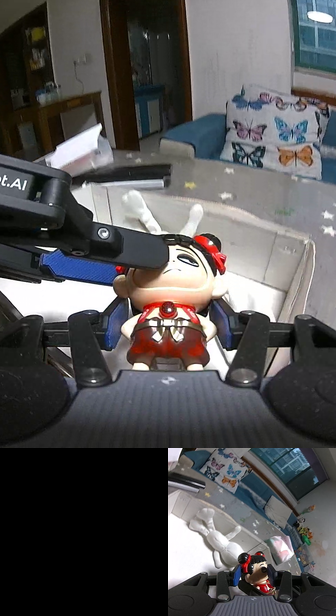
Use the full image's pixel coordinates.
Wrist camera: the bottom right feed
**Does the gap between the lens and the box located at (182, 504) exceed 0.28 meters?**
Nope

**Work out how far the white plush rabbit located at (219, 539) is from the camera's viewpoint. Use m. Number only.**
0.225

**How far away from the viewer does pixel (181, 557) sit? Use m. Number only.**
0.169

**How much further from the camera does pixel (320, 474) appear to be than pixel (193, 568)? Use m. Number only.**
2.095

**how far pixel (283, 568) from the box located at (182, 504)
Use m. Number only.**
0.465

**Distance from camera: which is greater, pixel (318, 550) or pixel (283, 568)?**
pixel (318, 550)

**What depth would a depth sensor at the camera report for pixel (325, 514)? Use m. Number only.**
2.063

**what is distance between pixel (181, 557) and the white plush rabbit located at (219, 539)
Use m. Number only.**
0.092

